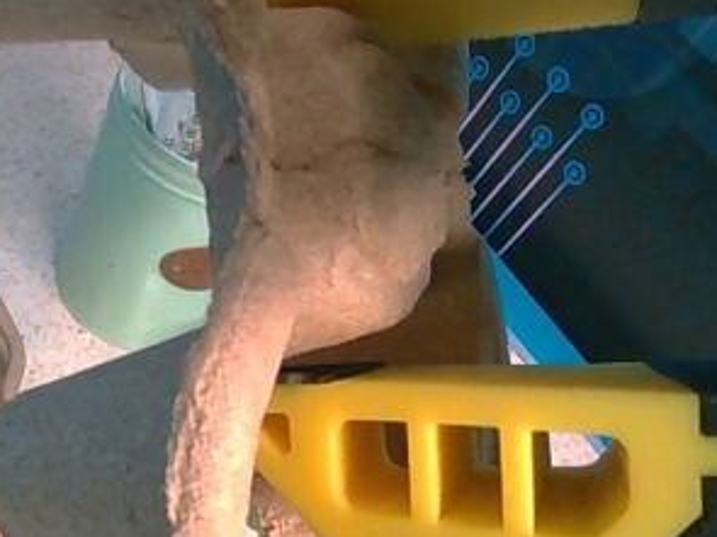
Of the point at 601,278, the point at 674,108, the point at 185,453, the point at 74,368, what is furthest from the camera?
the point at 601,278

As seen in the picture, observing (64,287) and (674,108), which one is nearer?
(64,287)

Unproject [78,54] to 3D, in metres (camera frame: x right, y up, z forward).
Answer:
(-0.208, 0.159, 0.701)

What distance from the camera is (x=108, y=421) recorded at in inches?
3.64

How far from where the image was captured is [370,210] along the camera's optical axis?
0.102 metres

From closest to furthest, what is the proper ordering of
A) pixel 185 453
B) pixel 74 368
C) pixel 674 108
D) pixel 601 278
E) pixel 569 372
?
pixel 185 453 < pixel 569 372 < pixel 74 368 < pixel 674 108 < pixel 601 278

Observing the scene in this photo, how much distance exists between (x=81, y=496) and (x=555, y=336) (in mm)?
689

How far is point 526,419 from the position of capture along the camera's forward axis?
0.094 metres

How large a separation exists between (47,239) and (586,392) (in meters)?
0.540

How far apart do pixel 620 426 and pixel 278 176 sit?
1.52 inches

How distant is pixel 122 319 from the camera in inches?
21.26

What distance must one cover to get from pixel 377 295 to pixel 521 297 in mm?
676

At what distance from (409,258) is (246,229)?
0.030 m

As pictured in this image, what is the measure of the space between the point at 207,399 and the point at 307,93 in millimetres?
37

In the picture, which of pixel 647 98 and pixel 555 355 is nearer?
pixel 647 98

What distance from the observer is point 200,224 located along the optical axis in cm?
48.1

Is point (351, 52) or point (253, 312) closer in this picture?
point (253, 312)

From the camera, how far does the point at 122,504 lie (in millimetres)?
88

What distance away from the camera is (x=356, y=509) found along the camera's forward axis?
105mm

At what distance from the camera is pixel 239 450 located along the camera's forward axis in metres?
0.072

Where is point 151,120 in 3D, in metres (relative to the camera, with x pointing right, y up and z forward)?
(-0.100, 0.071, 0.454)

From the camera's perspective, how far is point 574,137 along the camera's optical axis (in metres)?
0.718

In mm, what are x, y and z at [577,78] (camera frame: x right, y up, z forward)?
(150, 131, 705)
